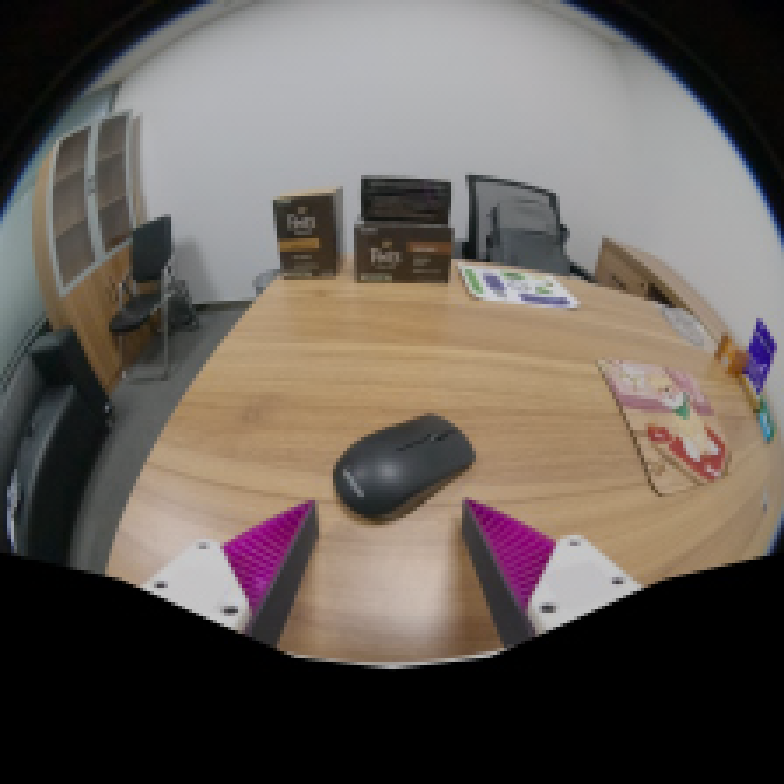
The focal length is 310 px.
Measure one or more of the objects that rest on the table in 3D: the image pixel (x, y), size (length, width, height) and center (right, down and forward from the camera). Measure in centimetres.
1. black computer mouse: [397, 467]; [9.8, 5.4, 3.2]; [1.0, 5.4, 21.3] cm

